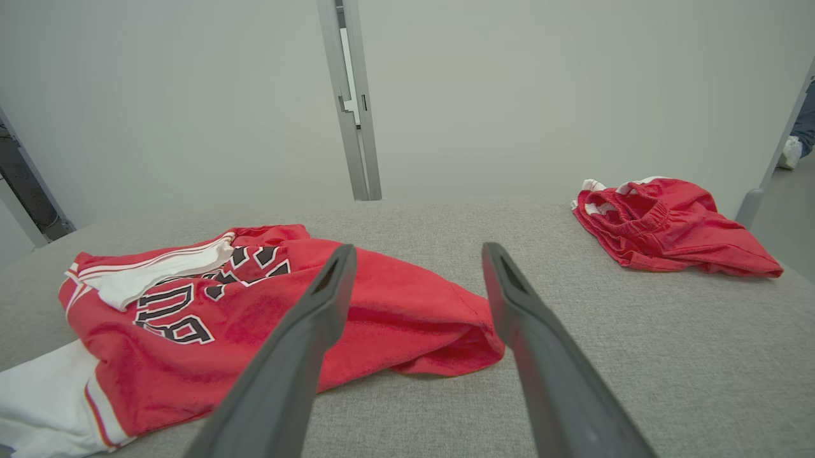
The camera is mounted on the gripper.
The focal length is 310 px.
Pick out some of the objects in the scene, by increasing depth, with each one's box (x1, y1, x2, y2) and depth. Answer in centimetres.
1. red sports jersey: [58, 225, 504, 450], 25.9 cm
2. red sports jersey: [573, 177, 783, 277], 29.8 cm

